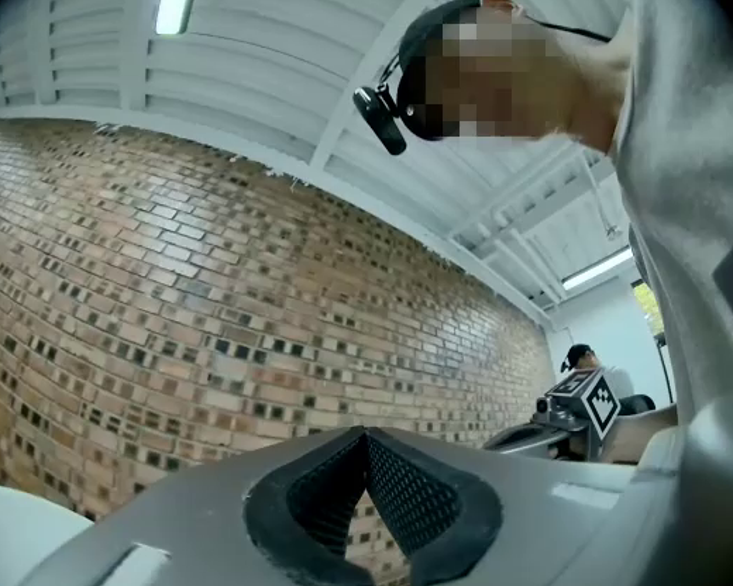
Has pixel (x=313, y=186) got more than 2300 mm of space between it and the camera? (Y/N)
N

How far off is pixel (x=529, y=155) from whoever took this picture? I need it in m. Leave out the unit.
1.220

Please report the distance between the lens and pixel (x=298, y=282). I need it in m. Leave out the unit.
0.881

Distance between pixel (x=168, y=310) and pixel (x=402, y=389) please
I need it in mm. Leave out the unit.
988

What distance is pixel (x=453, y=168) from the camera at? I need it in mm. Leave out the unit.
1443

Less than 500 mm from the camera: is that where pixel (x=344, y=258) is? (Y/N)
N

